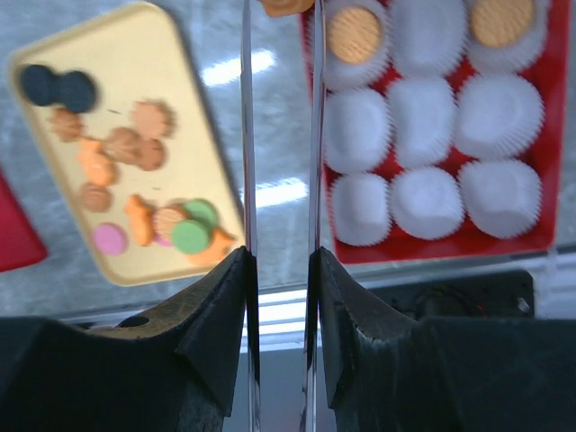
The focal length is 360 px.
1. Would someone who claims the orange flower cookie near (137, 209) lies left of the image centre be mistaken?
no
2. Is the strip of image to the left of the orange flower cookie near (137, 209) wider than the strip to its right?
no
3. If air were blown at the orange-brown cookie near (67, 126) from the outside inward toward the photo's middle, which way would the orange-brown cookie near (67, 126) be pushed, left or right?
right
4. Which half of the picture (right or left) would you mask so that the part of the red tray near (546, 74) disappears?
right
